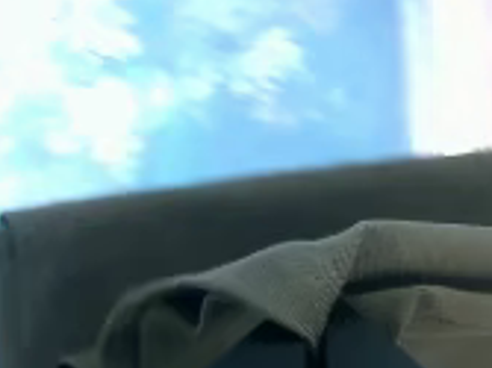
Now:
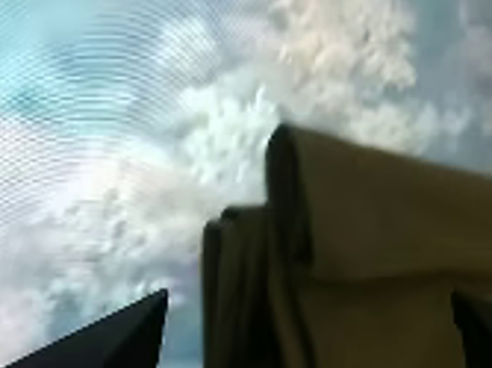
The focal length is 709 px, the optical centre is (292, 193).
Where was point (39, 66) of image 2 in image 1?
out of view
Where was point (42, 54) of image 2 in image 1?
out of view
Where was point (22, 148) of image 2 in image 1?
out of view
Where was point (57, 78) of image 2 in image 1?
out of view
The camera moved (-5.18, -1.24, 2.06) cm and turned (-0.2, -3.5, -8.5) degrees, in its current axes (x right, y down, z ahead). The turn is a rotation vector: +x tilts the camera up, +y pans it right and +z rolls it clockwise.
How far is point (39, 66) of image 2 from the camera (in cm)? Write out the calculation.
Same point in image 1: out of view, so can't triangulate
Depth by eye ≈ 20.7 cm
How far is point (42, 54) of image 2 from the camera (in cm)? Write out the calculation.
Same point in image 1: out of view, so can't triangulate
Depth by eye ≈ 20.8 cm
